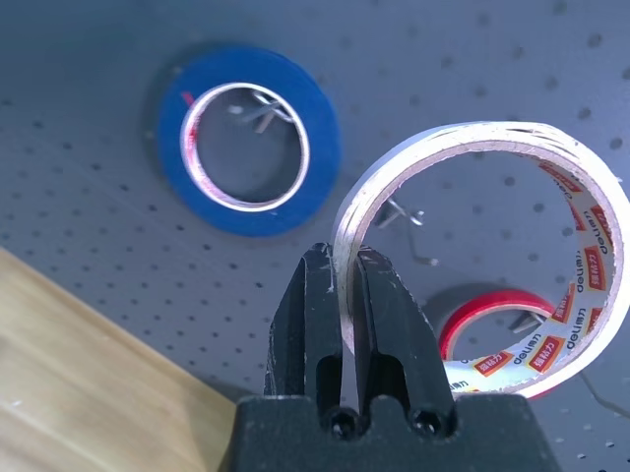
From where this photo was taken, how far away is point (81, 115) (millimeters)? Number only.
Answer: 272
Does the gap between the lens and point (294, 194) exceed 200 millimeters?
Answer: Yep.
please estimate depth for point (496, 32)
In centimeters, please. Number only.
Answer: 20.0
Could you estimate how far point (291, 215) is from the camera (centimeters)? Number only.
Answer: 25.7
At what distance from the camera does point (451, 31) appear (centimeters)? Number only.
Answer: 20.4
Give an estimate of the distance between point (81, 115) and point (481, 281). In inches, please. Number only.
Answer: 11.8
